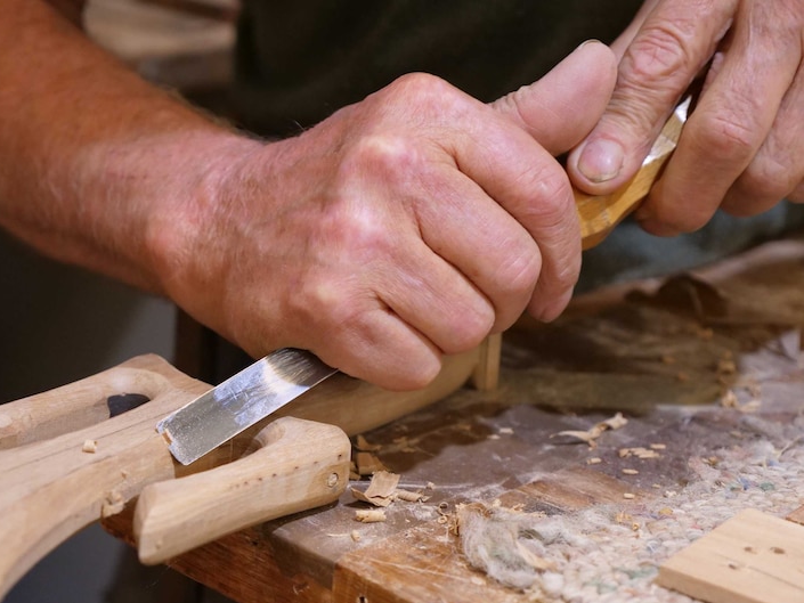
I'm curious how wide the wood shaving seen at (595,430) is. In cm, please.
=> 0.7 centimetres
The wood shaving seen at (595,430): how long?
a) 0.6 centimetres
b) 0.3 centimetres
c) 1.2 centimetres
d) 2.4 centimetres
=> d
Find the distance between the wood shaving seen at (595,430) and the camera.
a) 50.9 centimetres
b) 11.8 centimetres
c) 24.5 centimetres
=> a
